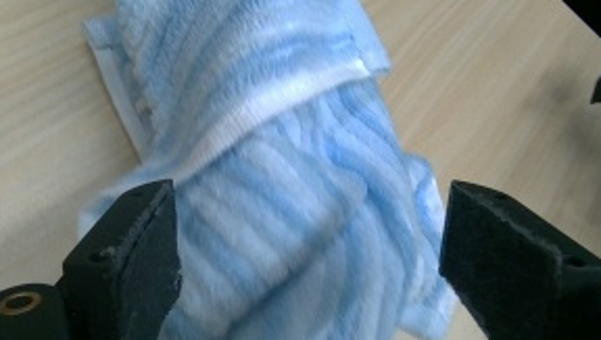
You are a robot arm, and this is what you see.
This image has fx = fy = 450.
### I'm trying to tell which is farther from the camera, the spot at (x=149, y=228) or the spot at (x=330, y=67).
the spot at (x=330, y=67)

### What depth does the camera see the spot at (x=182, y=178) at?
~106 millimeters

### Say the depth of the spot at (x=243, y=124).
~117 millimeters

### Q: distance between the spot at (x=330, y=67) and the spot at (x=282, y=130)?
~26 millimeters

